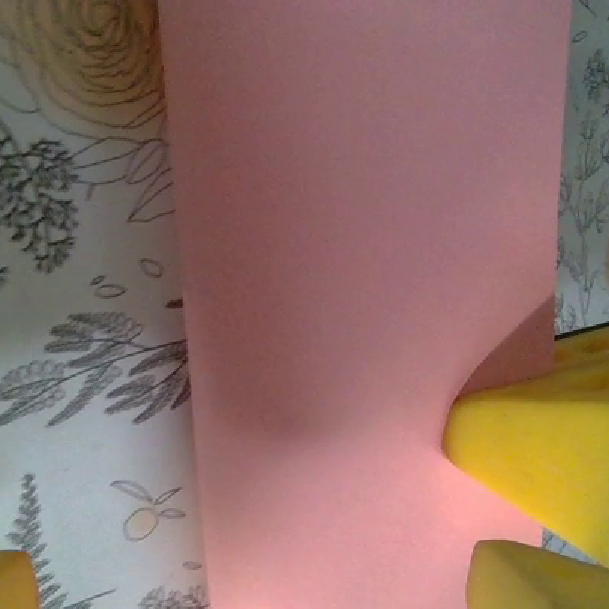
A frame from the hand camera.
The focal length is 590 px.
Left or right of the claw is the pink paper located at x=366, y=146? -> right
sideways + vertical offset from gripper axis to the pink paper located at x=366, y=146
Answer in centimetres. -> right 2.0 cm, up 6.1 cm
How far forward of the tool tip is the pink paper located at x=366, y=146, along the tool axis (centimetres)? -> 4.1 cm
